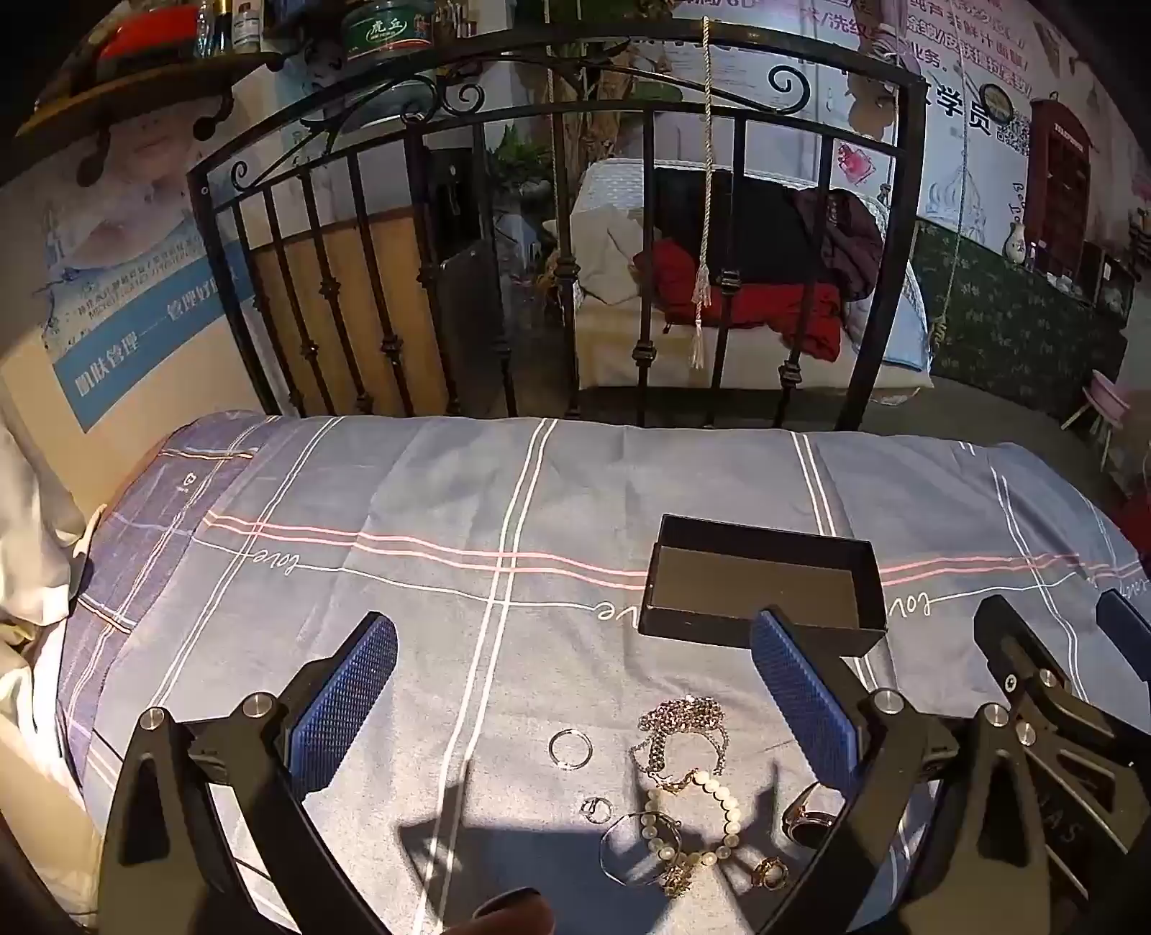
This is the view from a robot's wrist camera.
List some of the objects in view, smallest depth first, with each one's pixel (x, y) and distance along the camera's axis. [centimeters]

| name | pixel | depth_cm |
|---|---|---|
| silver chain bracelet | [703, 716] | 27.7 |
| black open box | [707, 580] | 36.4 |
| red cloth | [775, 306] | 102.6 |

